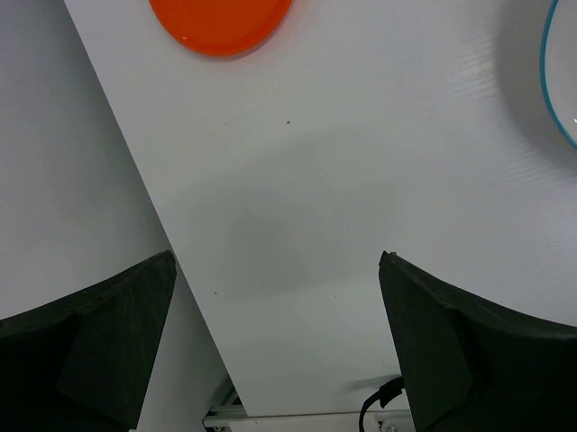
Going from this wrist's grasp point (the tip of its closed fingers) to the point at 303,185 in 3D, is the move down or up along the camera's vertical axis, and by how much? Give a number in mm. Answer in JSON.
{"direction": "up", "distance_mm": 48}

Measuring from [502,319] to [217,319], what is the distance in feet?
1.280

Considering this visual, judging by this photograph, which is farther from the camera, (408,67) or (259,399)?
(259,399)

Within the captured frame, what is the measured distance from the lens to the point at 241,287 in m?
0.402

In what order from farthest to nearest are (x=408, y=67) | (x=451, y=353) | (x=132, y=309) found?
(x=408, y=67), (x=132, y=309), (x=451, y=353)

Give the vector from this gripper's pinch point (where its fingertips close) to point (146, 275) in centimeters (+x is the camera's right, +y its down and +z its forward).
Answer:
(-4.3, 0.2, -2.9)

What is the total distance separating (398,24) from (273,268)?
255 mm

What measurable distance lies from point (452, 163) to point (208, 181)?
0.237 m

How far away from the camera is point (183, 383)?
474 millimetres

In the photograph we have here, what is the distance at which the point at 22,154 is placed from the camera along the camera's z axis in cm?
36.0

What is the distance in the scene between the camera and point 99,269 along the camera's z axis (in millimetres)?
406

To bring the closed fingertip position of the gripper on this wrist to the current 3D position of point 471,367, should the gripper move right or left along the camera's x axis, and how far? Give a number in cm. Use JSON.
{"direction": "right", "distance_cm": 4.5}

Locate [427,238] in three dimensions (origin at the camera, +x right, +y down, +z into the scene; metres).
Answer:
(0.123, 0.020, 0.318)

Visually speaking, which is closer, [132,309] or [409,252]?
[132,309]

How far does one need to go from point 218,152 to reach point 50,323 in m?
0.302

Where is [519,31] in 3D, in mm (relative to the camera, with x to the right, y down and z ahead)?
(166, -135, 255)

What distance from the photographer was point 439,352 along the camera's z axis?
0.295ft

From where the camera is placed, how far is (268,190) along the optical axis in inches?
14.04

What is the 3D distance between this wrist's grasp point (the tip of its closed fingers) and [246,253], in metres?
0.242

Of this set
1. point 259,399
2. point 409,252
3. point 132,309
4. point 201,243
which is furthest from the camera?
point 259,399

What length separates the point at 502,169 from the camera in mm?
284

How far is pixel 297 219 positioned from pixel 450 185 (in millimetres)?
143

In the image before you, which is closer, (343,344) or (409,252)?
(409,252)

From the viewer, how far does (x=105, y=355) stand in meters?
0.094

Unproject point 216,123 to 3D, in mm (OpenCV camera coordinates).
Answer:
(-75, -93, 354)

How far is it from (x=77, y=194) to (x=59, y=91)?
124 millimetres

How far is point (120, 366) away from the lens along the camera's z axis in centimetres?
10.2
